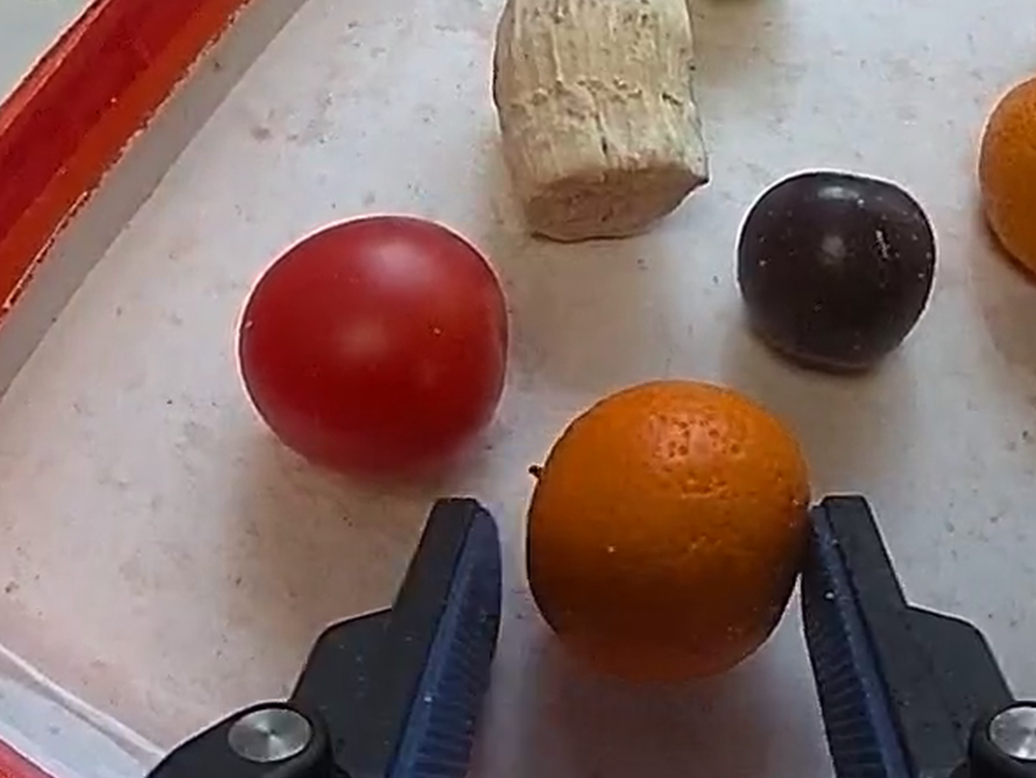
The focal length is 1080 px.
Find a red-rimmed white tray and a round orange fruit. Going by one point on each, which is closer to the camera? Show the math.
Red-rimmed white tray: at (35, 153), depth ≈ 12.8 cm
Round orange fruit: at (668, 531), depth ≈ 10.7 cm
Depths: 10.7 < 12.8
Answer: round orange fruit
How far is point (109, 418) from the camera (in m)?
0.133
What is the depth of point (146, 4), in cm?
14.1
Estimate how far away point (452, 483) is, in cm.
13.7
